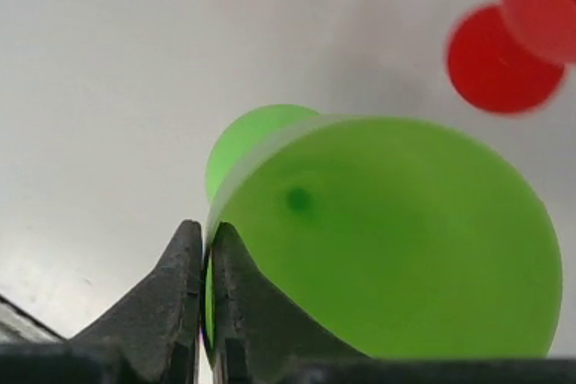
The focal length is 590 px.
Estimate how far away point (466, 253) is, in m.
0.17
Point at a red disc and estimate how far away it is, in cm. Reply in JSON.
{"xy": [496, 74], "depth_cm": 37.9}
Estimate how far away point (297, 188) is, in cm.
19.2
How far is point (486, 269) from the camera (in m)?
0.16
